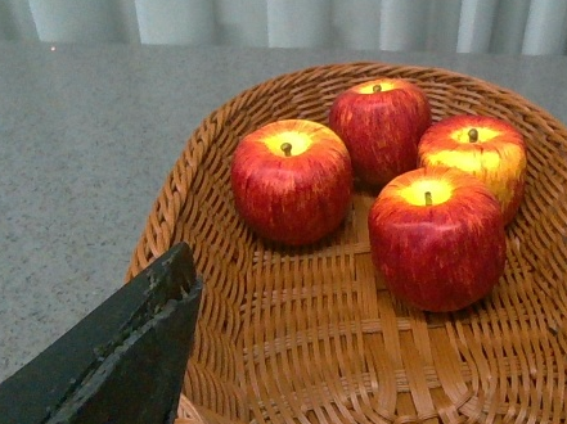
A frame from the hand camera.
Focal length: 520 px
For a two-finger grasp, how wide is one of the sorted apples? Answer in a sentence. In reality, one of the sorted apples is 6.6 cm wide.
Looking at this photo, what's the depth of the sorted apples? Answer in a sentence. From the lens, the sorted apples are about 23.9 cm away.
